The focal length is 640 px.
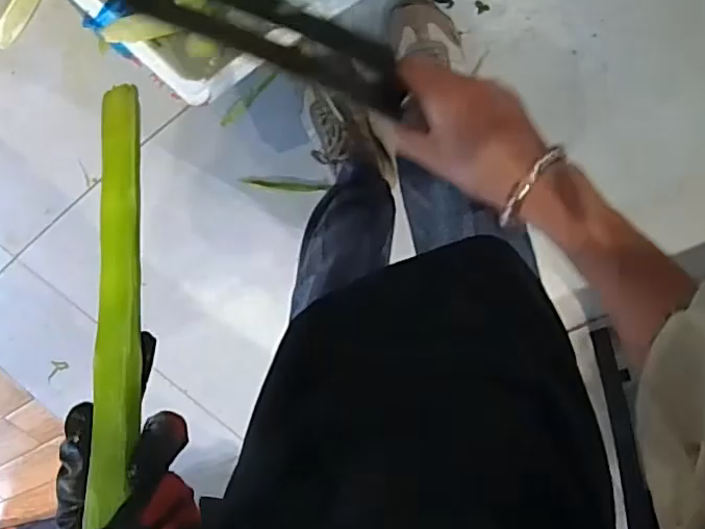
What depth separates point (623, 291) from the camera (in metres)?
0.353

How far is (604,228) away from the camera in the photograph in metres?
0.366

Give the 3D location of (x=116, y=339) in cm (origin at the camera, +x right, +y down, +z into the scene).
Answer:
(-11.7, 3.6, 30.3)

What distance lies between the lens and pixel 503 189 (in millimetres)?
392

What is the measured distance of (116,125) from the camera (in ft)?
1.055

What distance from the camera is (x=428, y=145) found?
15.98 inches

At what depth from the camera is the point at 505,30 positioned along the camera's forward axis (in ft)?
2.998

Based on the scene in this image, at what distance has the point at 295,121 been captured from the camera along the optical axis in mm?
1024

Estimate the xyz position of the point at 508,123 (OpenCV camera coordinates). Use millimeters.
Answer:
(101, -92, 398)

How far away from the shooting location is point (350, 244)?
0.815m

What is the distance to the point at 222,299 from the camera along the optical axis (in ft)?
4.121

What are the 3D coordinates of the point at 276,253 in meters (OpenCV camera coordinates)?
(-0.141, -0.020, 1.200)
